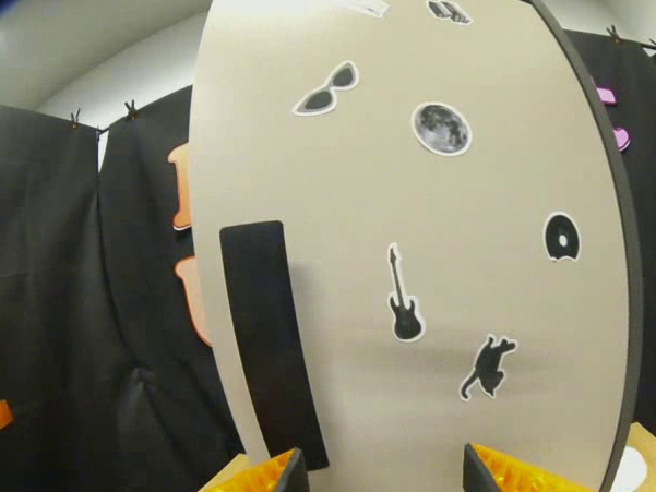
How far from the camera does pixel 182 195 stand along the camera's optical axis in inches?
36.85

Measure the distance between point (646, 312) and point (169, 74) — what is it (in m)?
1.812

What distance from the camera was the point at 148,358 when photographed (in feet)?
2.973

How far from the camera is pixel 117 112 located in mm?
1179

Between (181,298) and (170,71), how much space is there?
3.241 ft

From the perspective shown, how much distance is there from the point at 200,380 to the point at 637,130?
154.9 cm

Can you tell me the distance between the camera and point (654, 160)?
0.644 m

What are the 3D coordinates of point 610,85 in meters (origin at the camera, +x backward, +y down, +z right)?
(-0.703, -0.615, 0.817)

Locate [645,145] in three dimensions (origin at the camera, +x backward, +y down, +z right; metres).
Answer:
(-0.657, -0.383, 0.878)

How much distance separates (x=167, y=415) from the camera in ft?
2.814

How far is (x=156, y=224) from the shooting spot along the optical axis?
97.1 centimetres

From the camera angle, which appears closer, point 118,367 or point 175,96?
point 118,367

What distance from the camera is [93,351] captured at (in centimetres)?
77.6

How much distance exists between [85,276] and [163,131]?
56.6cm

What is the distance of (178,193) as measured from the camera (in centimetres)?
94.5

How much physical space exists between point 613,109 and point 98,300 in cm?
163.4

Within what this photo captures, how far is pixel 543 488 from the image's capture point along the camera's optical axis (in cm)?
7.3

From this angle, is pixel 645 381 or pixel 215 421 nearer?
pixel 645 381

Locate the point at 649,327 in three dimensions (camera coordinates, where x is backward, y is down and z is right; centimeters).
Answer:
(-61.3, 21.3, 85.3)

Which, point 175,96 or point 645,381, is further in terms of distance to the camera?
point 175,96

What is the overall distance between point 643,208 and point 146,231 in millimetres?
1432
